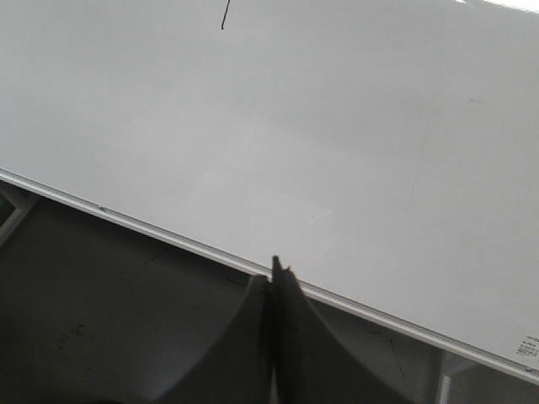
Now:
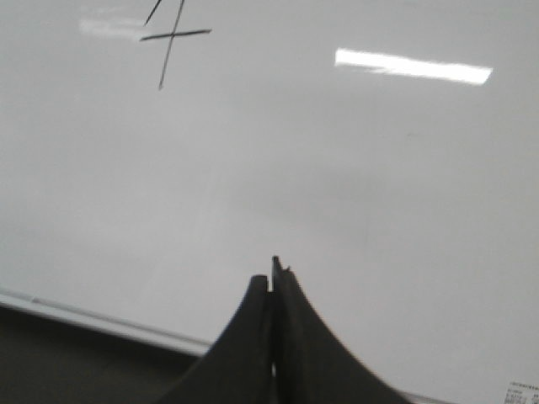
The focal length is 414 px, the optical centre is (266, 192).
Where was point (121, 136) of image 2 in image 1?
[186, 72]
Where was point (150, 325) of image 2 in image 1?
[200, 245]
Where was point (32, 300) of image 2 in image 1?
[99, 208]
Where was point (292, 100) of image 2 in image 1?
[359, 53]
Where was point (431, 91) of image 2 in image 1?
[507, 60]
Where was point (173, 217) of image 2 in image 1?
[229, 154]
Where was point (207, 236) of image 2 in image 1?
[259, 176]
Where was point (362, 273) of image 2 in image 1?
[402, 227]
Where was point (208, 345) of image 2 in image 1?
[250, 269]
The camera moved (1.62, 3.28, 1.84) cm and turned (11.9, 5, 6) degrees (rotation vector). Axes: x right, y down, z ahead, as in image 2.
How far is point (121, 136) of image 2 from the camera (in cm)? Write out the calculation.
In image 1: (186, 72)
Lens distortion: small
With the camera's turn undone = (186, 72) rotated by (-11.9, -5, -6) degrees = (144, 170)
Disparity in y = 170 − 136 = 34 px
Pixels from centre = 170 − 192 = -22 px
Depth = (focal length × move down − pixels from centre × move ahead) ÷ disparity = (414 × 3.28 − (-22) × 1.84) ÷ 34 = (1357.92 − (-40.48)) ÷ 34 = 1398.4 ÷ 34 = 41.1 cm
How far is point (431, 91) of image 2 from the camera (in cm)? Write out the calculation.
In image 1: (507, 60)
Lens distortion: small
With the camera's turn undone = (507, 60) rotated by (-11.9, -5, -6) degrees = (442, 133)
Disparity in y = 133 − 91 = 42 px
Pixels from centre = 133 − 192 = -59 px
Depth = (focal length × move down − pixels from centre × move ahead) ÷ disparity = (414 × 3.28 − (-59) × 1.84) ÷ 42 = (1357.92 − (-108.56)) ÷ 42 = 1466.48 ÷ 42 = 34.9 cm
